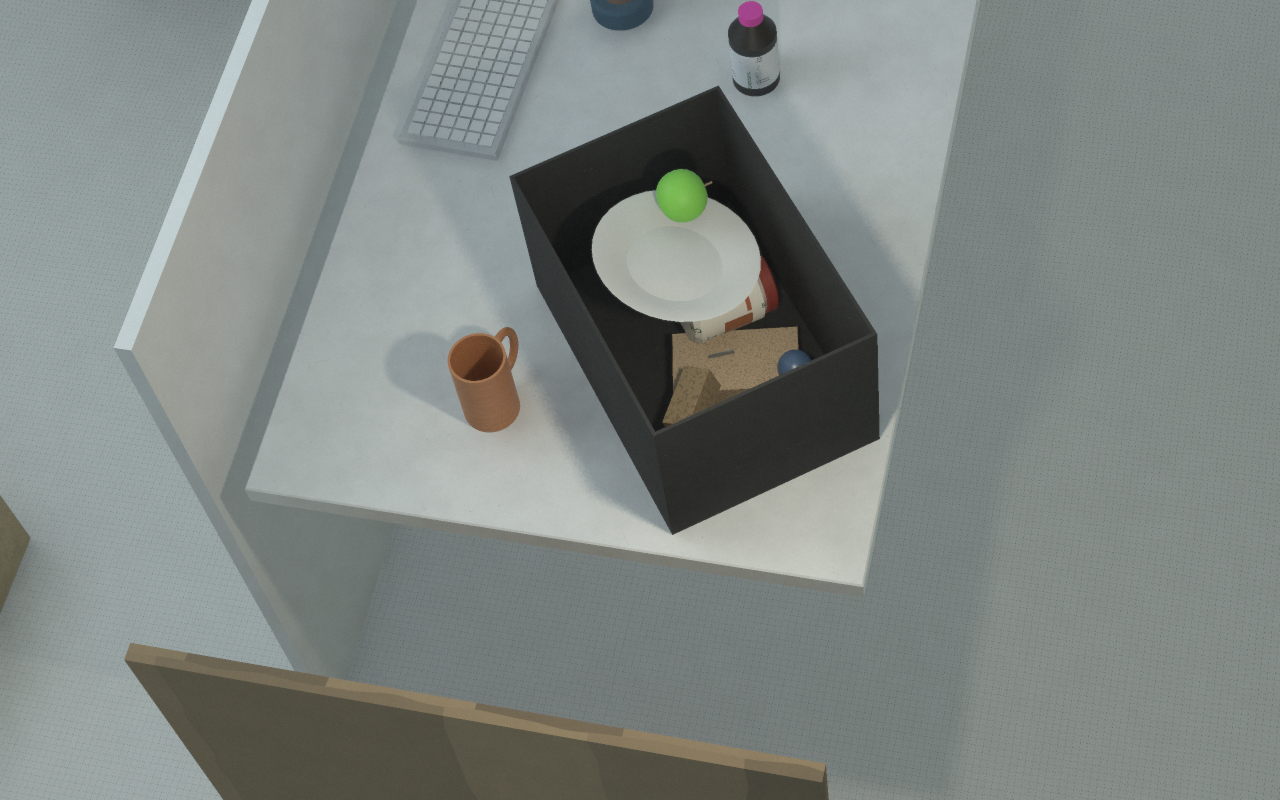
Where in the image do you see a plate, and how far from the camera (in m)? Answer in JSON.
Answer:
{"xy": [675, 259], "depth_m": 2.537}

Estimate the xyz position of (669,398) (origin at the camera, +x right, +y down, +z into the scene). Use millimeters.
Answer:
(34, -2, 2614)

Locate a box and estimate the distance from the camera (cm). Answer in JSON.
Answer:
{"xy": [692, 394], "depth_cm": 250.7}

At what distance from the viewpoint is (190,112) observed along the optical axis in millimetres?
3782

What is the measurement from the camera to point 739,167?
2.623m

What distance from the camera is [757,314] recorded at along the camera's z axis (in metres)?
2.557

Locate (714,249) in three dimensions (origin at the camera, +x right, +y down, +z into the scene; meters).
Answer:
(0.084, -0.169, 2.553)

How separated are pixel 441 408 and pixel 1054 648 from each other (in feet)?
3.271

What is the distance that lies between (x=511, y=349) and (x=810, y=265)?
1.206ft

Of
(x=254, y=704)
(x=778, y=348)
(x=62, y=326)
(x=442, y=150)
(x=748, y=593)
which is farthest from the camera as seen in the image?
(x=62, y=326)

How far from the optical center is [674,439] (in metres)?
2.362

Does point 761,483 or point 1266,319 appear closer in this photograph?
point 761,483

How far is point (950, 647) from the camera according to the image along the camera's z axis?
3.147m

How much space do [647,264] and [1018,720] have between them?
95.2 cm

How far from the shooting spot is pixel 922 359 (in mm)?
3391

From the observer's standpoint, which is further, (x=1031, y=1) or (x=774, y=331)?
(x=1031, y=1)

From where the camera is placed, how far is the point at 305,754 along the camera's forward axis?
250.3 cm

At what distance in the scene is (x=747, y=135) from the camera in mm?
2525

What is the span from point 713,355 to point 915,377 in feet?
2.851
